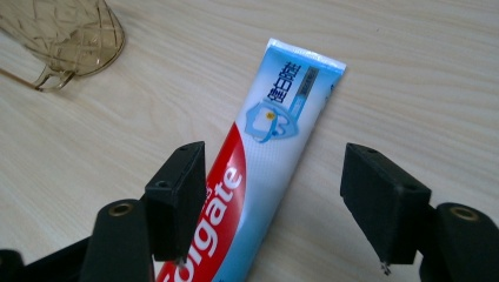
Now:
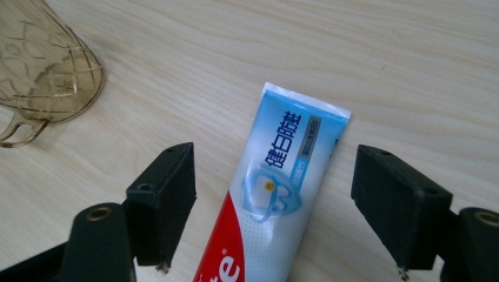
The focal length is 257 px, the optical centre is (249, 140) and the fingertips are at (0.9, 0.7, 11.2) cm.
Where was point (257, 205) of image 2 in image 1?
[259, 129]
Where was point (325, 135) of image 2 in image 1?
[322, 82]
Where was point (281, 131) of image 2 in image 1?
[283, 75]
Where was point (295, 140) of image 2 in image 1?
[295, 82]
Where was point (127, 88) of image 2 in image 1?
[145, 49]
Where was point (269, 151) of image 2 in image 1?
[271, 90]
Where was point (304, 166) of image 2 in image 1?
[301, 102]
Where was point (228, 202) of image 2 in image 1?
[234, 128]
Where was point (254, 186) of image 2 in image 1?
[257, 115]
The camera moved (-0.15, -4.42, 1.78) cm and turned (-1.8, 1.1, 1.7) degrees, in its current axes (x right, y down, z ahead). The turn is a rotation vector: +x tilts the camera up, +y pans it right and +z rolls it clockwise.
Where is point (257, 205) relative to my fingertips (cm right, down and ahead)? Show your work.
Same point in image 1: (259, 129)
Lens distortion: small
Corrected for the turn = (259, 129) rotated by (1.8, -1.1, -1.7) degrees = (254, 121)
Disparity in y = 121 - 205 = -84 px
Pixels from centre = 121 - 140 = -19 px
Depth = (focal length * move down - pixels from centre * move ahead) / disparity = (257 * (-4.42) - (-19) * 1.78) / (-84) = (-1135.94 - (-33.82)) / (-84) = -1102.12 / (-84) = 13.1 cm
Right of the camera = (x - centre x) * depth / focal length = (257 - 249) * 13.1 / 257 = 0.4 cm
Down from the camera = (y - centre y) * depth / focal length = (205 - 140) * 13.1 / 257 = 3.3 cm
Offset = (right, down, depth) - fingertips = (0.4, 3.3, 13.1) - (0.9, 0.7, 11.2) = (-0.5, 2.6, 1.9) cm
Is that point where the fingertips would close? no
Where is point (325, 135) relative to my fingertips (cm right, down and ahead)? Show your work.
Same point in image 1: (322, 82)
Lens distortion: small
Corrected for the turn = (322, 82) rotated by (1.8, -1.1, -1.7) degrees = (315, 72)
Disparity in y = 72 - 135 = -63 px
Pixels from centre = 72 - 140 = -68 px
Depth = (focal length * move down - pixels from centre * move ahead) / disparity = (257 * (-4.42) - (-68) * 1.78) / (-63) = (-1135.94 - (-121.04)) / (-63) = -1014.9 / (-63) = 16.1 cm
Right of the camera = (x - centre x) * depth / focal length = (325 - 249) * 16.1 / 257 = 4.8 cm
Down from the camera = (y - centre y) * depth / focal length = (135 - 140) * 16.1 / 257 = -0.3 cm
Offset = (right, down, depth) - fingertips = (4.8, -0.3, 16.1) - (0.9, 0.7, 11.2) = (3.9, -1.0, 4.9) cm
Is that point where the fingertips would close? no
